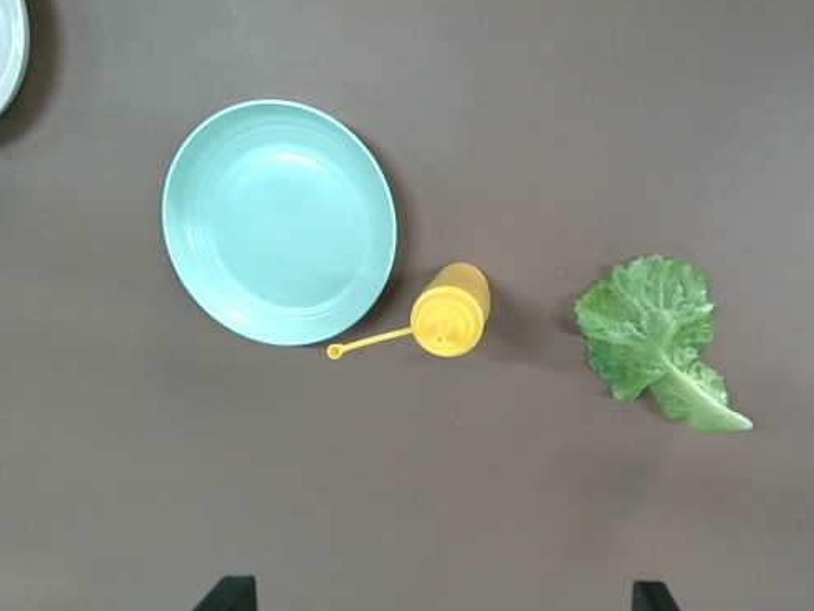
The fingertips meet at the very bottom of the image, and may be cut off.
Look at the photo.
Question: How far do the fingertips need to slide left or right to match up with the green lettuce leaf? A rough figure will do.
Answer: About 0.14 m right, I think.

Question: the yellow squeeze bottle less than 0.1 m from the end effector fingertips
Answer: no

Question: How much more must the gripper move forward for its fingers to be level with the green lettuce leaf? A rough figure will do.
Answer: Around 0.38 m forward.

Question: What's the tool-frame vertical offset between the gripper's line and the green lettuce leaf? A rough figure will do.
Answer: Move 0.05 m up.

